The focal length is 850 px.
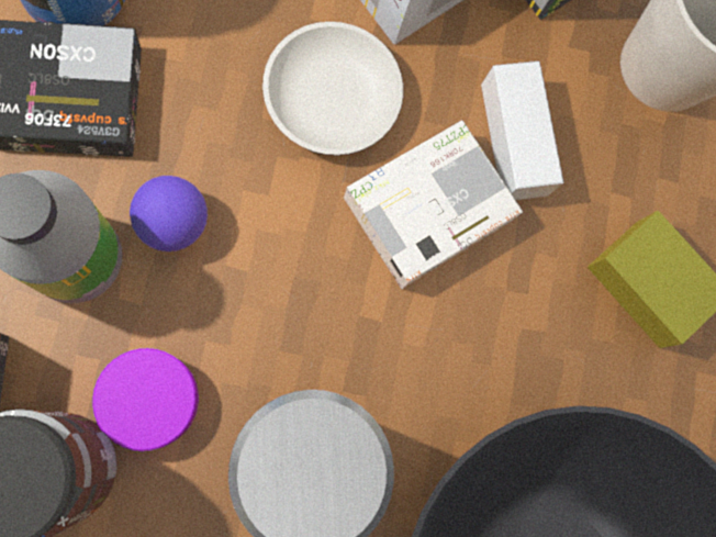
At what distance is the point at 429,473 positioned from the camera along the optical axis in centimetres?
48.9

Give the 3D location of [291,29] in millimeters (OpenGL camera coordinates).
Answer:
(-42, 150, -528)

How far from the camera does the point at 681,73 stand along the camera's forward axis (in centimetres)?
48.4

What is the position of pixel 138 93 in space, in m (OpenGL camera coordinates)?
(-0.133, 0.106, -0.510)

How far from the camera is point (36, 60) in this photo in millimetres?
479

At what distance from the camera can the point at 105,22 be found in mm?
508

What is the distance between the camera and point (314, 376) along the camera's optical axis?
0.492 m

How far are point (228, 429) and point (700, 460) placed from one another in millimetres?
254

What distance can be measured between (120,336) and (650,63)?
35.0cm

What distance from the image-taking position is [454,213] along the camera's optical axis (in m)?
0.492

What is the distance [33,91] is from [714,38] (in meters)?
0.420

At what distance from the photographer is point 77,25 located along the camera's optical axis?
0.485 metres

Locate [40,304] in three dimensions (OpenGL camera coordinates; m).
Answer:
(-0.181, -0.021, -0.482)

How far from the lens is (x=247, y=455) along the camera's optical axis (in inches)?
14.68

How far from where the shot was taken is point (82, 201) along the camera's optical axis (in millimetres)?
409
